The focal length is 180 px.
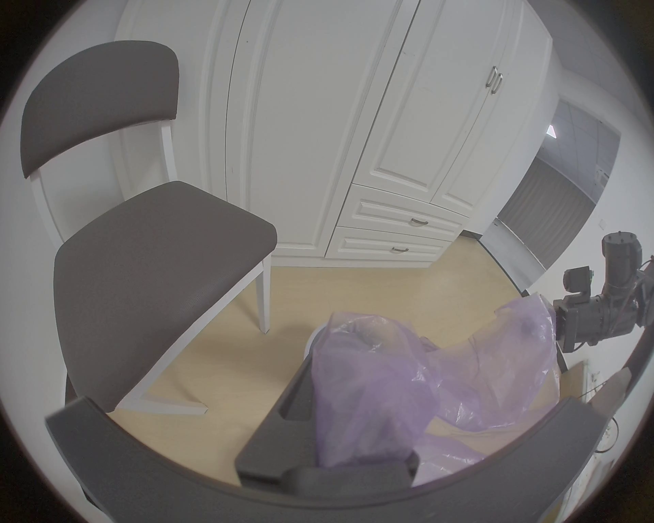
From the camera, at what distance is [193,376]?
405mm

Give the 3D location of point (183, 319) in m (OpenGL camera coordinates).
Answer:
(-0.162, -0.064, -0.161)

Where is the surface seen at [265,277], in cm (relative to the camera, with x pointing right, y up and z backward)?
(-13.2, -3.2, -37.1)

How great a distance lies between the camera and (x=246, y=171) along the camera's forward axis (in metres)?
0.458

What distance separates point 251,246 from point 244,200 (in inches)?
13.88

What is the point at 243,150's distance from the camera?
41.1 cm

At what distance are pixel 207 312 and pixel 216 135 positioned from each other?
1.469 feet

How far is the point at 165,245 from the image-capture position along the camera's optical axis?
0.689 ft

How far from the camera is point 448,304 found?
940 mm

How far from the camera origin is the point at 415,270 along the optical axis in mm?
1076

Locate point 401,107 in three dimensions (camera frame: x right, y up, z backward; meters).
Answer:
(0.220, 0.455, -0.392)

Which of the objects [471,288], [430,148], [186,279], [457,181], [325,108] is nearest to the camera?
[186,279]

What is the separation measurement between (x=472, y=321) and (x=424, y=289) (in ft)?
1.357

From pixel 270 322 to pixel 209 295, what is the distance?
1.524 feet

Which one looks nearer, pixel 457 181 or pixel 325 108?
pixel 325 108

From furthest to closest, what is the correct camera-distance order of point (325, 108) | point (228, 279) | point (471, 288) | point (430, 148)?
point (471, 288)
point (430, 148)
point (325, 108)
point (228, 279)

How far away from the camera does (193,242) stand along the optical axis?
229 mm

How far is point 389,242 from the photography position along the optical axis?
0.836m

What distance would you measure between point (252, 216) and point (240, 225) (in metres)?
0.038

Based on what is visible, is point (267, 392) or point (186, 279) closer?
point (186, 279)

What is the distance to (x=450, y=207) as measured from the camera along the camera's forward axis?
73.7 centimetres

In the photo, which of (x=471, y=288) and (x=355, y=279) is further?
(x=471, y=288)

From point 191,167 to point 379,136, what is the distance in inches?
22.24
